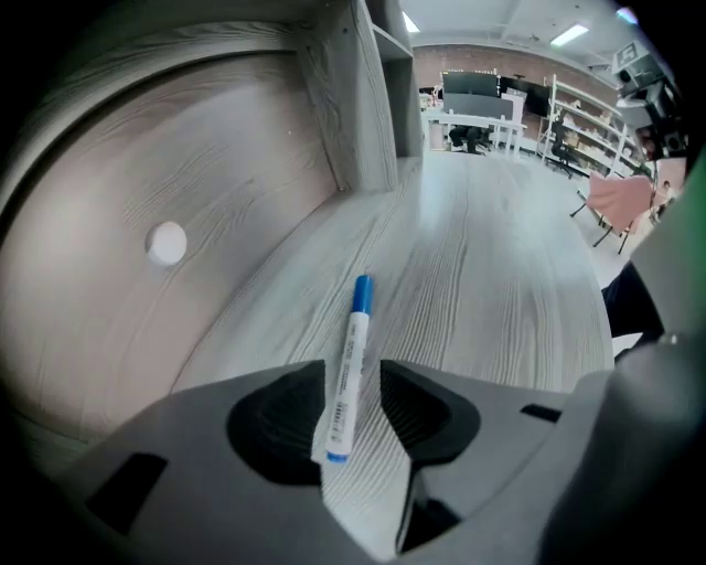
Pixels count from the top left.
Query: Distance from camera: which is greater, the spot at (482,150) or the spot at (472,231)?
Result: I think the spot at (482,150).
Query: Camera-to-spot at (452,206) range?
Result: It's about 19.7 cm away.
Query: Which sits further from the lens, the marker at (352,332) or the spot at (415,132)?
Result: Farther: the spot at (415,132)
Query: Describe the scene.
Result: A gripper with black fingertips is over a pale wood-grain desk, with a white and blue marker lying between its jaws. A wood-grain panel with a round white spot and some shelving stand to the left. Behind is a bright room with monitors on a desk, white shelves and a pink chair.
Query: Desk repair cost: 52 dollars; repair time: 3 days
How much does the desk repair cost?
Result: The desk repair costs 52 dollars.
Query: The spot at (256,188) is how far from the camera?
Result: About 17.5 cm from the camera.
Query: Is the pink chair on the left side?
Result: No, the pink chair is on the right side.
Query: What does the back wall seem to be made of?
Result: Brick
